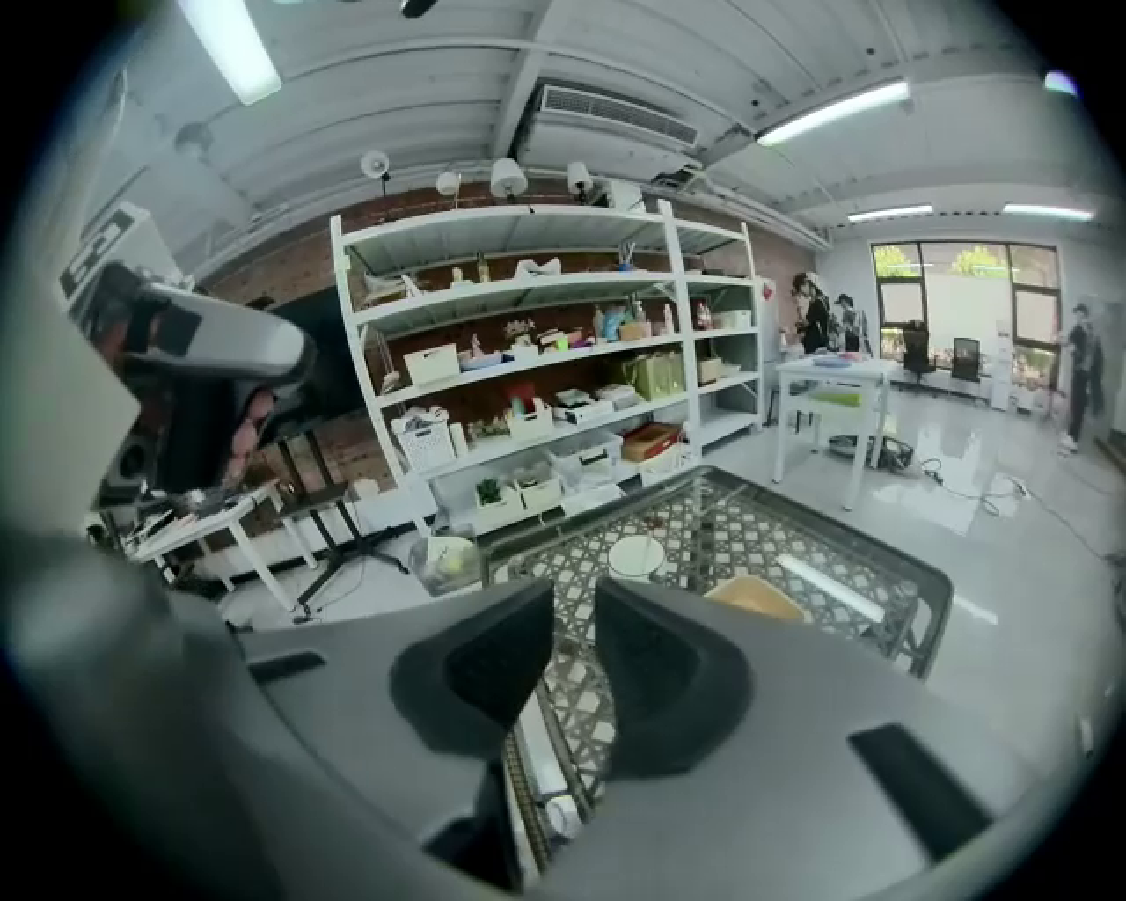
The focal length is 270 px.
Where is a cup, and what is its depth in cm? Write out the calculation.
Location: (636, 556)
Endpoints: (607, 557), (665, 557)
Apparent size = 665 − 607 = 58 px
Real size ≈ 7.5 cm
Depth = focal length × real size / apparent size = 270 × 7.5 / 58 = 34.9 cm
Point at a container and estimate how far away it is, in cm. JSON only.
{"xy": [755, 599], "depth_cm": 28.3}
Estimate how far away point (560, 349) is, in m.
1.469
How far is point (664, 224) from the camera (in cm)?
146.3
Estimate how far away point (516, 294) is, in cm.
139.6
